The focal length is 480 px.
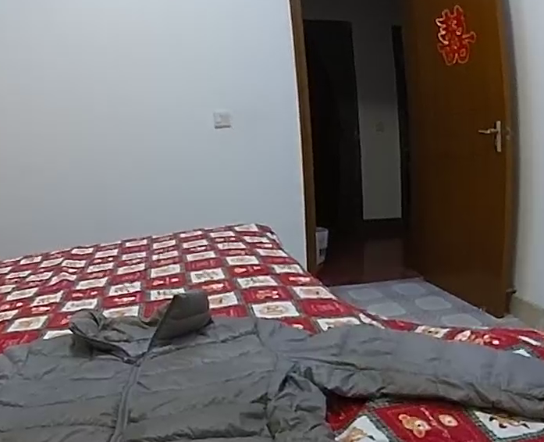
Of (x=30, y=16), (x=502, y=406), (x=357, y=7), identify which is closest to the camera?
(x=502, y=406)

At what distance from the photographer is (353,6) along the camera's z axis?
286.4 cm

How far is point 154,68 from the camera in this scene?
233.0cm

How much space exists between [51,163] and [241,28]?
3.917 ft

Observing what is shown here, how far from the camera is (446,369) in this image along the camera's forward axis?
1.620ft

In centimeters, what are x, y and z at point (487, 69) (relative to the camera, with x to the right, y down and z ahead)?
(100.4, -76.9, 203.3)

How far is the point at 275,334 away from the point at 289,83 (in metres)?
2.043

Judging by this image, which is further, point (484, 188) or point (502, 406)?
point (484, 188)

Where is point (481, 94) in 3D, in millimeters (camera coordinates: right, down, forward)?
(997, -661, 2102)

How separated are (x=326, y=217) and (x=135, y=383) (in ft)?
10.954

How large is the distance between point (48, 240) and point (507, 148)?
2286 millimetres

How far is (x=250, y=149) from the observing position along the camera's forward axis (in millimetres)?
2485

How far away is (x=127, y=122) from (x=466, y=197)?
1.750 m

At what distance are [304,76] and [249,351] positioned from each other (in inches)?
83.60

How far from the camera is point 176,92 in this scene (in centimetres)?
236.7

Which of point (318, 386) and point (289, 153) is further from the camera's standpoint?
point (289, 153)

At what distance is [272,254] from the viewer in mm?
1223

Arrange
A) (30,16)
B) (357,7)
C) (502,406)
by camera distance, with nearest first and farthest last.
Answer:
(502,406), (30,16), (357,7)

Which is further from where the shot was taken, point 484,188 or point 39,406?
point 484,188

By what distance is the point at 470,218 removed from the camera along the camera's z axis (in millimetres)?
2318

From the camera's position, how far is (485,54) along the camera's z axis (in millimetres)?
2021

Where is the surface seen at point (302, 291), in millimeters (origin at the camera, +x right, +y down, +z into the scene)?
(58, 134, 903)

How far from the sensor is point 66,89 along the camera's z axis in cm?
223.9
